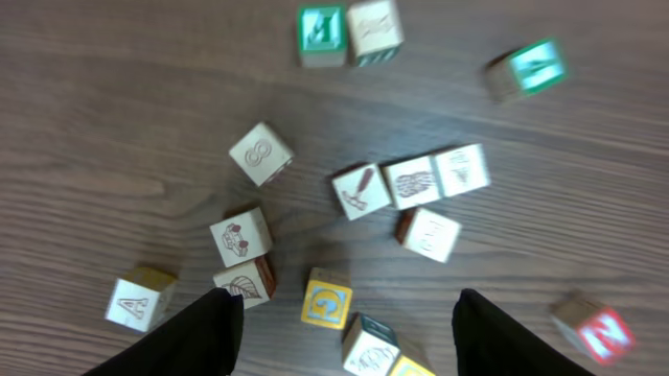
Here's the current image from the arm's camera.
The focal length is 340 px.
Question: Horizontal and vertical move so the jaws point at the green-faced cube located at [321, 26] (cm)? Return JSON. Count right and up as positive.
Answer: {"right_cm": -0.9, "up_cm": 7.0}

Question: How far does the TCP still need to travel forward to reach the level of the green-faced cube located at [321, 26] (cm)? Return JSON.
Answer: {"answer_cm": 17.2}

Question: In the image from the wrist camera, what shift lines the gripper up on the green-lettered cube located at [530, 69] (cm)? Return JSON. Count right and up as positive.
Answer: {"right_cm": 12.9, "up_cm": 4.5}

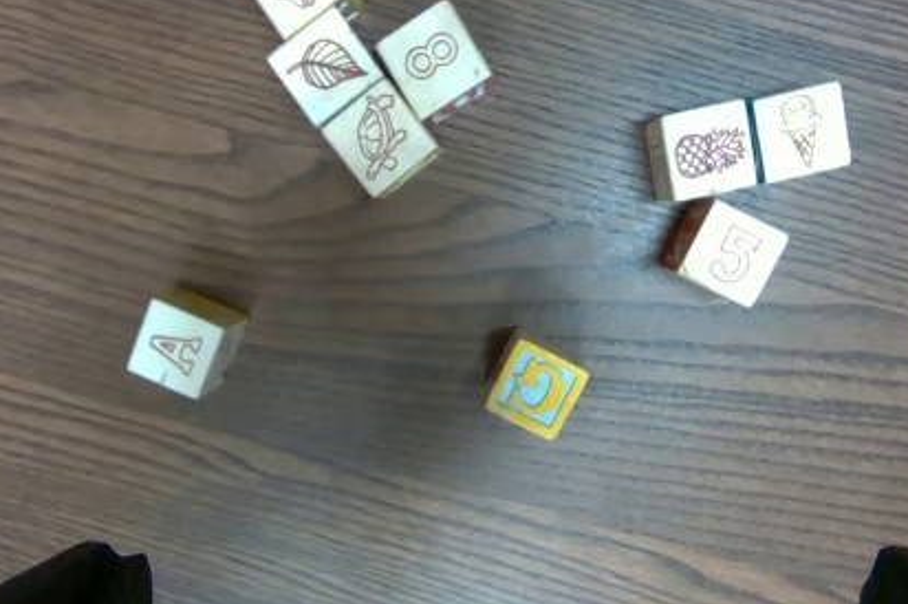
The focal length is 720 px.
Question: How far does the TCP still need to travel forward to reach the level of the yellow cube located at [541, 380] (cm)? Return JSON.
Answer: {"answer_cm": 16.0}

